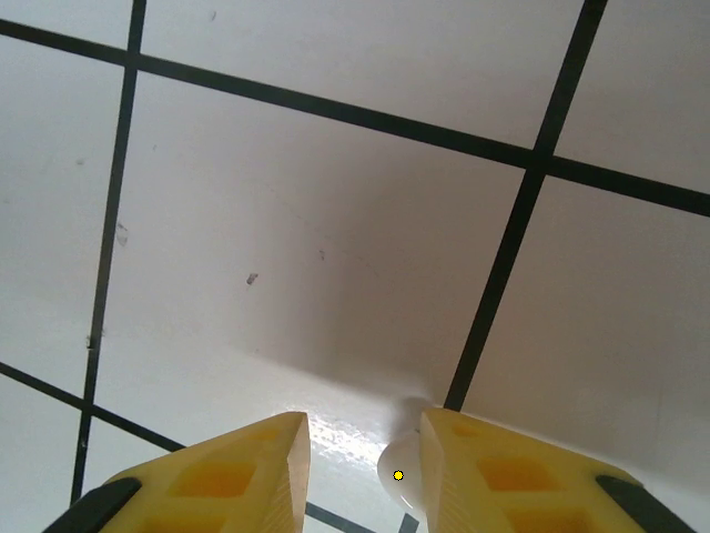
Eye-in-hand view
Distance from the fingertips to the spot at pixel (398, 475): 0.9 inches.
